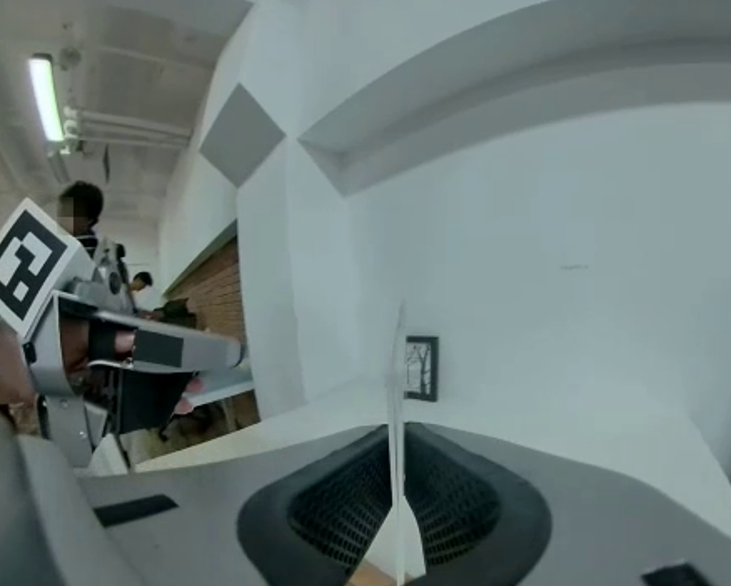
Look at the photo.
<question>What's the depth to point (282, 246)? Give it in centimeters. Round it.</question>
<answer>around 65 cm</answer>
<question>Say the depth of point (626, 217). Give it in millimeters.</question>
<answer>around 283 mm</answer>
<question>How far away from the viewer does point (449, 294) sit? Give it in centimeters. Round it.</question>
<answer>around 54 cm</answer>
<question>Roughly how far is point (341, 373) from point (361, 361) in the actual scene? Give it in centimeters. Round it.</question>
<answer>around 8 cm</answer>
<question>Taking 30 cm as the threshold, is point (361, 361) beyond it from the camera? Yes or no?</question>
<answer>yes</answer>
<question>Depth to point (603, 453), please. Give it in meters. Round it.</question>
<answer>around 0.24 m</answer>
